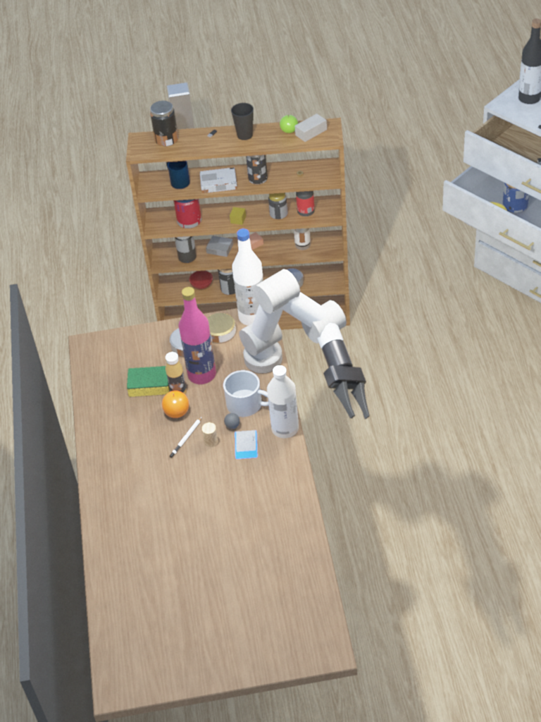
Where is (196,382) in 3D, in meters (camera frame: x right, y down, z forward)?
(-0.191, 0.056, 3.296)

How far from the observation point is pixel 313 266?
15.373ft

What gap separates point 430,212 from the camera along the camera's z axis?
5.11 metres

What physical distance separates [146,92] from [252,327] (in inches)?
112.71

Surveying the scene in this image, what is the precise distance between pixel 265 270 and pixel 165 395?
156.2 centimetres

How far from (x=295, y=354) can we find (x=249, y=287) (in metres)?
1.33

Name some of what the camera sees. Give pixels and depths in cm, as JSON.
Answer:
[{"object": "can", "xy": [221, 327], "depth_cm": 338.5}]

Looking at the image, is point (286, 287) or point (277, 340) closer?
point (286, 287)

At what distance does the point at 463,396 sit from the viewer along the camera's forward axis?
444.4cm

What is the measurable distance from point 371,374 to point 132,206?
4.486 feet

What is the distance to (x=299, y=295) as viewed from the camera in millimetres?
3056

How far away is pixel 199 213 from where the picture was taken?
436.5 cm

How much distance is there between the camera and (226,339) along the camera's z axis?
3387mm

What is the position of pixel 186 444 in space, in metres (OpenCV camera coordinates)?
(-0.210, 0.208, 3.168)

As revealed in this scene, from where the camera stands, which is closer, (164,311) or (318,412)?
(318,412)

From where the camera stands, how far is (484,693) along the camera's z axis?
368.2 centimetres

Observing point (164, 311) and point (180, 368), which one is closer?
point (180, 368)

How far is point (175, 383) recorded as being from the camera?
10.595 ft
